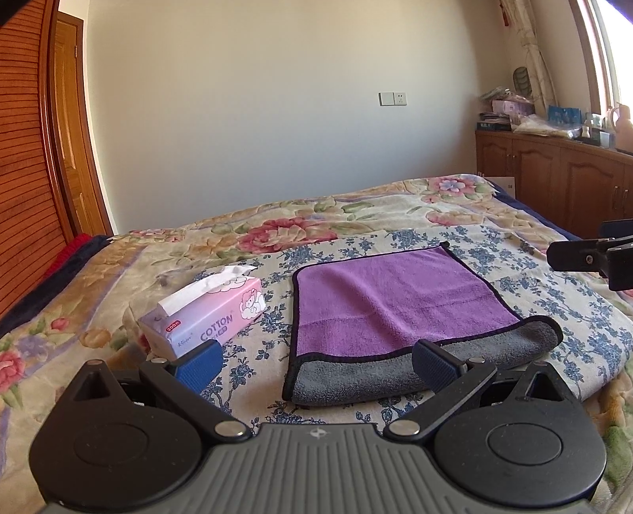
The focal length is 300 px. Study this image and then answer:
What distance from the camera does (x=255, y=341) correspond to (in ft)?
1.21

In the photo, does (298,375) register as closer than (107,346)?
Yes

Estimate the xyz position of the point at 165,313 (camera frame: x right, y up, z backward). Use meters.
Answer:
(-0.169, -0.043, -0.292)

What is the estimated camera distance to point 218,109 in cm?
149.6

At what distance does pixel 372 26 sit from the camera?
4.357ft

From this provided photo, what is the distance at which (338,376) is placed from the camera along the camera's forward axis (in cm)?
27.6

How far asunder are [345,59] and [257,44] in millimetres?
543

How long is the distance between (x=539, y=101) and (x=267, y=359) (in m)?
2.01

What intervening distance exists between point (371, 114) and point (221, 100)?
0.92 meters

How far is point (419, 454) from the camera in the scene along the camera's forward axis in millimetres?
51

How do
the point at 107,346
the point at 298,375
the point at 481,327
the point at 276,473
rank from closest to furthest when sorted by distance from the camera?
the point at 276,473, the point at 298,375, the point at 481,327, the point at 107,346

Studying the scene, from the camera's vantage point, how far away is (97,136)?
141.2cm

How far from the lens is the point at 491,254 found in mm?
499

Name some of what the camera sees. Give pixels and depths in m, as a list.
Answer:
- floral bedspread (301,229): 0.826 m
- towel (400,301): 0.398 m
- blue-flowered sheet (554,301): 0.334 m
- pink tissue box (206,316): 0.334 m

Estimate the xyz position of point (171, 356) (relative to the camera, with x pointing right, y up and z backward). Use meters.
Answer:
(-0.175, -0.098, -0.309)

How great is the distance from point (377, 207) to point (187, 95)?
1410 millimetres

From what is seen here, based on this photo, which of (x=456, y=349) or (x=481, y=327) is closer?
(x=456, y=349)

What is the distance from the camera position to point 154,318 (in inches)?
12.93
